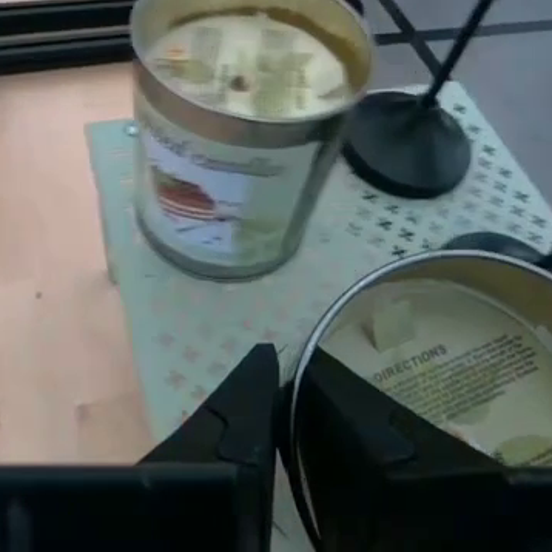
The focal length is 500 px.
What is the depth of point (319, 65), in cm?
14.6
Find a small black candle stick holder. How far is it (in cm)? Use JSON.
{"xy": [407, 145], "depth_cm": 24.3}
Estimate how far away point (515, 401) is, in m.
0.12
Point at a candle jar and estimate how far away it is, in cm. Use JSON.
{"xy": [295, 50], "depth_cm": 14.9}
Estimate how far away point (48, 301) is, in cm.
33.0
